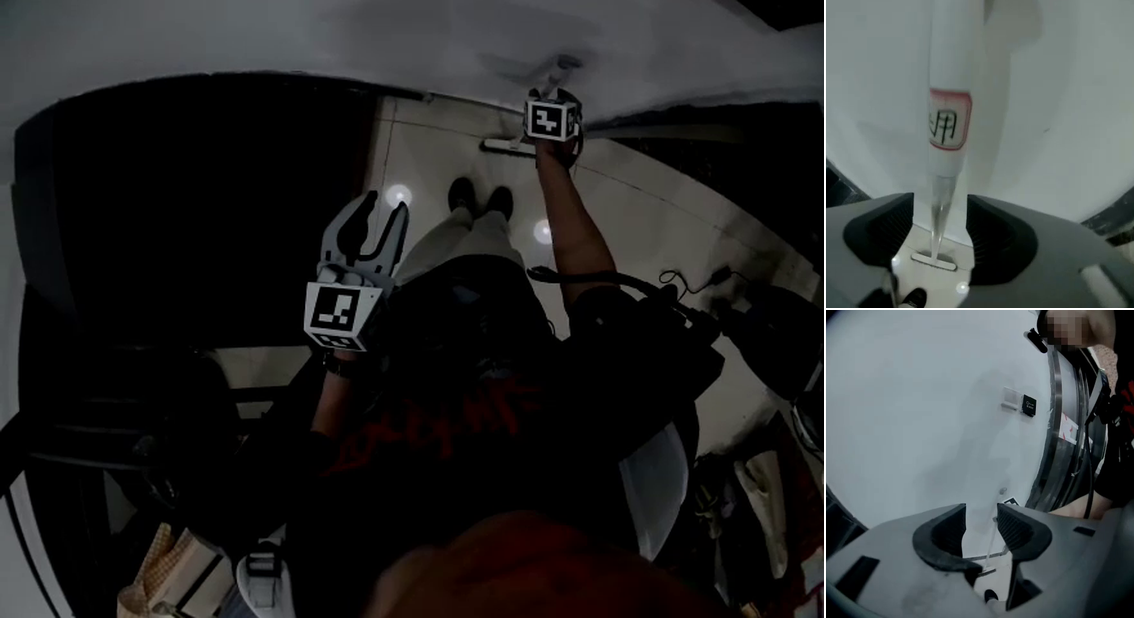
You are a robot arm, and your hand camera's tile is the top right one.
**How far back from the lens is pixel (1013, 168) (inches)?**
4.2 inches

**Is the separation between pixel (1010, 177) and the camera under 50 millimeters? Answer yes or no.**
No

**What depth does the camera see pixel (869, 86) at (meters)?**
0.063 meters

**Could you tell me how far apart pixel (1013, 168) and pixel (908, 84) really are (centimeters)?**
11.0 centimeters

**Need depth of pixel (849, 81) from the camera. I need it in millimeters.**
57 millimeters

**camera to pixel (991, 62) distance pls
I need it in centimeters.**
5.9 centimeters

